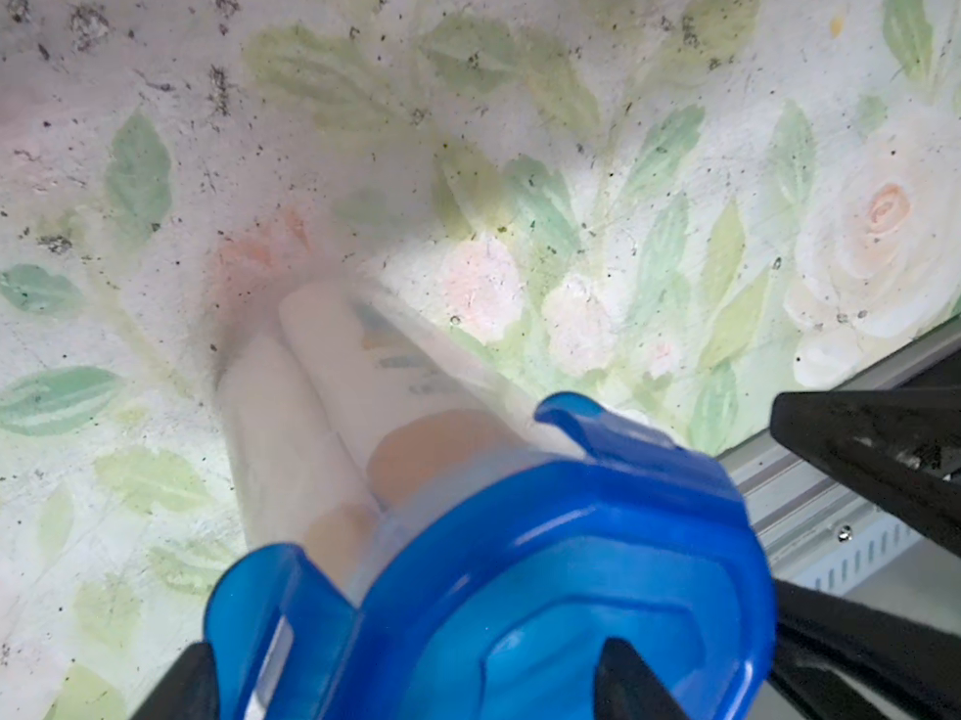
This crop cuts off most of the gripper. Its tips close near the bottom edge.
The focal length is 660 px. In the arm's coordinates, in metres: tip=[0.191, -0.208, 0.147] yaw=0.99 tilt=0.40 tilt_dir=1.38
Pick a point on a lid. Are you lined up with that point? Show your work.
Lid: pixel (405, 709)
Spot straight below the gripper: (415, 682)
Error right in the picture ≈ -0.003 m
Error up in the picture ≈ 0.001 m
Picture right, in the arm's axes = (cos(yaw), sin(yaw)) = (cos(0.99), sin(0.99)) = (0.549, 0.836)
Picture up, in the arm's axes = (-sin(yaw), cos(yaw)) = (-0.836, 0.549)
Move = error right × picture right + error up × picture up = -0.003 × (0.549, 0.836) + 0.001 × (-0.836, 0.549) = (-0.002, -0.002) m
Target = tip + move = (0.191, -0.208) + (-0.002, -0.002) = (0.189, -0.210) m
Distance to move = √((-0.002)² + (-0.002)²) = 0.003 m
Lined up (within 0.02 m)? 0.003 < 0.02, so yes
